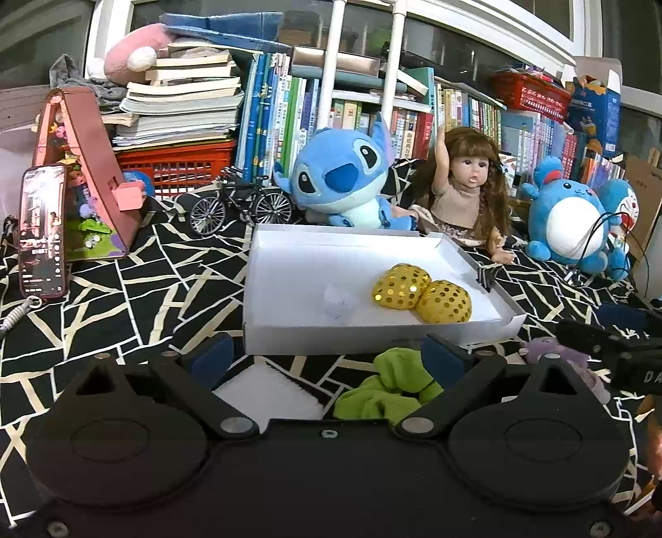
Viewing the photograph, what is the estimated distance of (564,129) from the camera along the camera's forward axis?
60.6 cm

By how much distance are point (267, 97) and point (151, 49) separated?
23.0 centimetres

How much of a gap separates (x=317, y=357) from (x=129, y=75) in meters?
0.557

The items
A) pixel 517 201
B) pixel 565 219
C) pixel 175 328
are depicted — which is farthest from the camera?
pixel 517 201

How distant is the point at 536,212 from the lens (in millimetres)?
554

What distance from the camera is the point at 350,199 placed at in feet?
1.455

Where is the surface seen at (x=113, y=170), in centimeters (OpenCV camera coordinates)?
(-32.5, -13.8, 37.0)

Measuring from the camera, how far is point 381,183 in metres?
0.458

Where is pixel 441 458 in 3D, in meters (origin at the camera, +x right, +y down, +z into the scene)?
(0.021, 0.037, 0.046)

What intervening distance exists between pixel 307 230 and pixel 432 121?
0.338m

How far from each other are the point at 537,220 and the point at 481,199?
0.169 m

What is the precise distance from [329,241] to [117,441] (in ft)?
1.388

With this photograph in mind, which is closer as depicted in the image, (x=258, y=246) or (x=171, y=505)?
(x=171, y=505)

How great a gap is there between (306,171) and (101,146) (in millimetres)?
314

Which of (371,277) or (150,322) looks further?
(371,277)

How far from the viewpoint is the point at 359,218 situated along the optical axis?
47.1cm

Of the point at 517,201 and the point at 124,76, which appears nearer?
the point at 124,76

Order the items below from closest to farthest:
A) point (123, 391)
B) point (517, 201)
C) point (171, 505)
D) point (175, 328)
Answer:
point (171, 505) → point (123, 391) → point (175, 328) → point (517, 201)

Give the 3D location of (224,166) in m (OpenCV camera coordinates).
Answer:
(-0.171, -0.156, 0.470)

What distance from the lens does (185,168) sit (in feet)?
1.500

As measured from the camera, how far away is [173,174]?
0.460 m

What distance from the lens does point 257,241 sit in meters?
0.416

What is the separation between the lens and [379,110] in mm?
540
